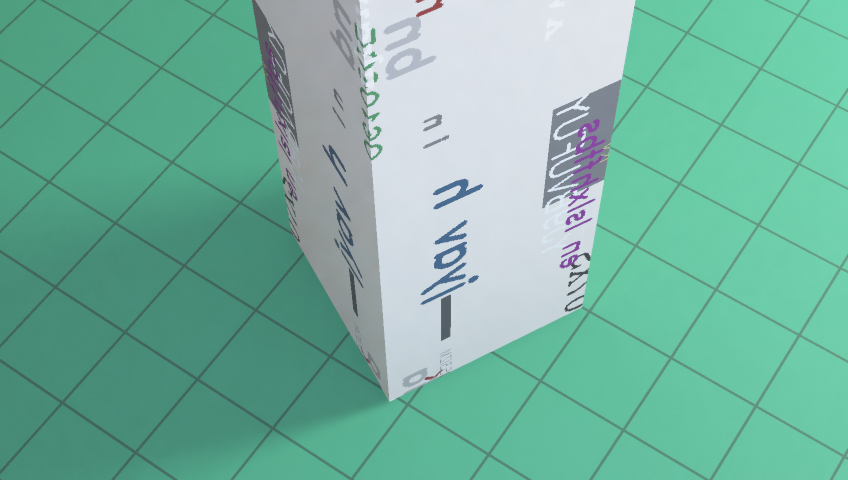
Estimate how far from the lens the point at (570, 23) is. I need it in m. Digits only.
0.312
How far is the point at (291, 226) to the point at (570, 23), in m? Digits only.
0.163
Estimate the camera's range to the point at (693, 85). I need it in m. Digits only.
0.485
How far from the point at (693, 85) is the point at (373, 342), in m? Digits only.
0.156
